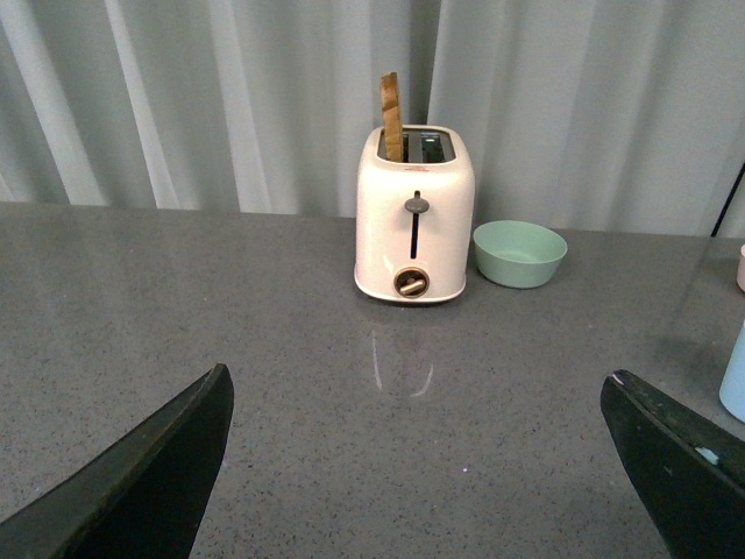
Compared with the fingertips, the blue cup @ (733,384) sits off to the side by 32 centimetres to the right.
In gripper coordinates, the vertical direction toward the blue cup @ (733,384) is down.
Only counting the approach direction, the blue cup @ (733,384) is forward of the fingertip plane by 24 centimetres.
